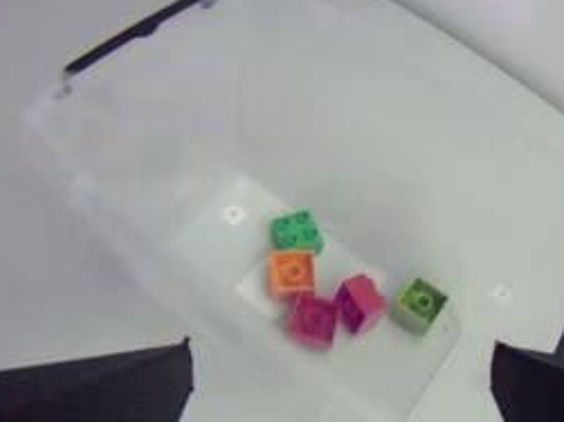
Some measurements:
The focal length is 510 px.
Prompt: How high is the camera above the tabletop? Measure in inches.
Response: 13.8 inches

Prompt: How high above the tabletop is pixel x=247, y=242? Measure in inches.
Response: 0.0 inches

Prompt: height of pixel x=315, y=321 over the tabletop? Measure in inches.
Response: 0.8 inches

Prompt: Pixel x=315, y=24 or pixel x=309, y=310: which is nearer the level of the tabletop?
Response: Pixel x=309, y=310

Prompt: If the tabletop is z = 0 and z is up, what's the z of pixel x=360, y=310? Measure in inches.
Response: 1.2 inches

